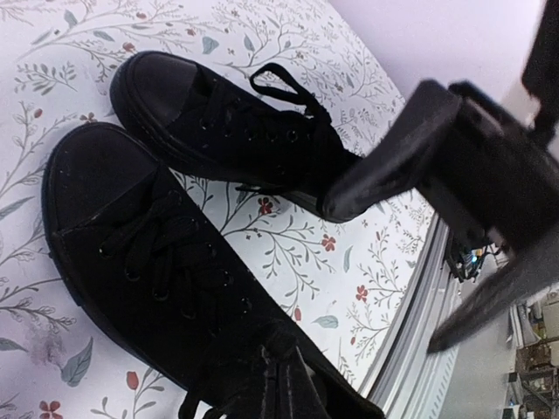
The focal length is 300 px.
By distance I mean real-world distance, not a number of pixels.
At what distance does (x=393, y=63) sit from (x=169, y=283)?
0.666 m

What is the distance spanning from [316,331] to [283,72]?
0.679 feet

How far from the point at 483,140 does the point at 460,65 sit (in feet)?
1.890

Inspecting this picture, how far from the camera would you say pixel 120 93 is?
0.159 meters

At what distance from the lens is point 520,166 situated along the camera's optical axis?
9.5 cm

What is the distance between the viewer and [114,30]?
0.689 feet

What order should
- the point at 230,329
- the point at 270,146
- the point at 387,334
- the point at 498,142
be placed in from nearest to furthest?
the point at 498,142 < the point at 230,329 < the point at 270,146 < the point at 387,334

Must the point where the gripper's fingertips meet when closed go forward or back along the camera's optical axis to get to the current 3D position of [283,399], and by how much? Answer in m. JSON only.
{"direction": "back", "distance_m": 0.030}

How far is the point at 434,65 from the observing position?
1.789ft

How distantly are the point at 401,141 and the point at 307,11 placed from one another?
49.1cm

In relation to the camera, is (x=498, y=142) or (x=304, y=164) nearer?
(x=498, y=142)

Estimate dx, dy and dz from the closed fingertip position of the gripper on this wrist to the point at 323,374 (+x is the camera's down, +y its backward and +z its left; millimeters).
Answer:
(42, -53, -26)

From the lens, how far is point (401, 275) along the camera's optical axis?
33.2 cm

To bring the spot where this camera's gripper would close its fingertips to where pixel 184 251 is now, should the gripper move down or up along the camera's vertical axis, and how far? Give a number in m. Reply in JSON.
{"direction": "up", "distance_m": 0.030}

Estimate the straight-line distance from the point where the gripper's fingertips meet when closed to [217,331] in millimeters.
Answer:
48

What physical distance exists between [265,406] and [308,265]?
191 mm

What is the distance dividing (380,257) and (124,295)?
269mm

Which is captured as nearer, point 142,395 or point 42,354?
point 42,354

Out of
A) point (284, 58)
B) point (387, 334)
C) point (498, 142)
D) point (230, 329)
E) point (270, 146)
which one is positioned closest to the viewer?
point (498, 142)

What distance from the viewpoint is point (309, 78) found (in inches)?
14.39

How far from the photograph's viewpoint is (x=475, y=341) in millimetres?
423

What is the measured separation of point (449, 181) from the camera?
136mm

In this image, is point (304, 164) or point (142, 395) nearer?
point (142, 395)

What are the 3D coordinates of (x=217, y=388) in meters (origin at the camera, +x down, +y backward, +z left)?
(0.090, -0.125, 0.029)

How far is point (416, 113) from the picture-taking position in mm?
109

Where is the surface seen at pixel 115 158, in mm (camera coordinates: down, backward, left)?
(-25, -139, 84)

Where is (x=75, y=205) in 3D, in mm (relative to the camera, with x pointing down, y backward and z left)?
(0, -123, 98)
